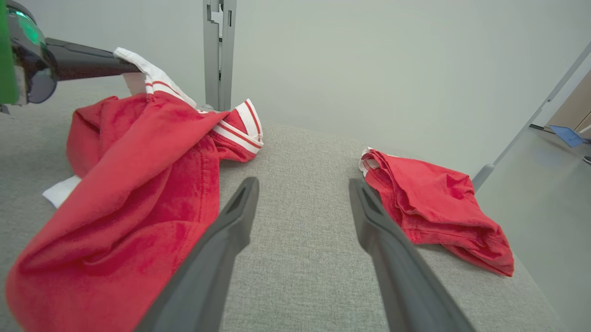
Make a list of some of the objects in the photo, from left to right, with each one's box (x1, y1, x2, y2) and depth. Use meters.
- folded red cloth: [6, 53, 263, 332], 0.174 m
- folded red cloth: [360, 148, 514, 276], 0.237 m

